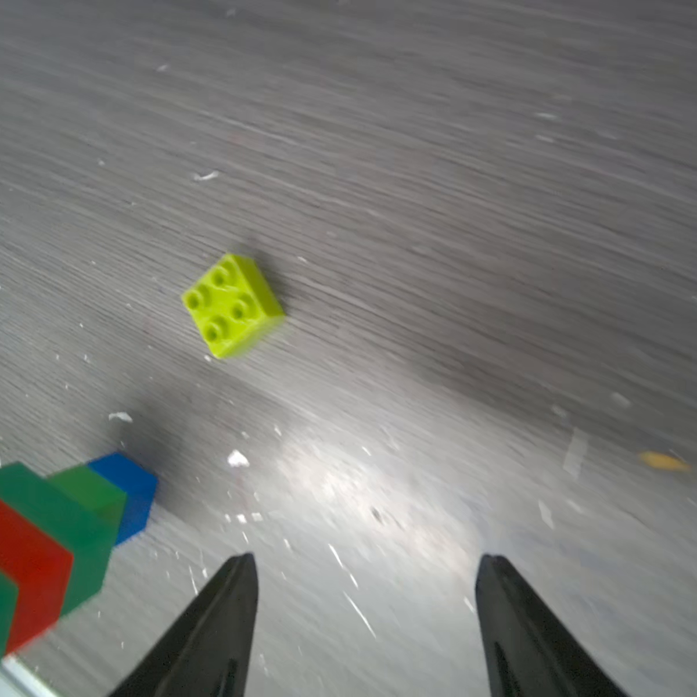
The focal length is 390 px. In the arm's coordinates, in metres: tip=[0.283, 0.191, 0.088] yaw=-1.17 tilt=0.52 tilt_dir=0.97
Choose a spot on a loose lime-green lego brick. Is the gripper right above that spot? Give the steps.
Loose lime-green lego brick: pixel (232, 304)
Where the gripper would land: (432, 470)
Gap right in the picture: about -0.086 m
Gap up in the picture: about 0.067 m
Picture right, in the arm's axes = (cos(yaw), sin(yaw)) = (cos(-1.17), sin(-1.17)) = (0.390, -0.921)
Picture up, in the arm's axes = (-sin(yaw), cos(yaw)) = (0.921, 0.390)
Move = gap right * picture right + gap up * picture up = -0.086 * (0.390, -0.921) + 0.067 * (0.921, 0.390) = (0.028, 0.105) m
New position = tip + move = (0.283, 0.191) + (0.028, 0.105) = (0.311, 0.296) m
Length of the move = sqrt(0.028^2 + 0.105^2) = 0.109 m
Lined up (within 0.02 m)? 0.109 >= 0.02, so no
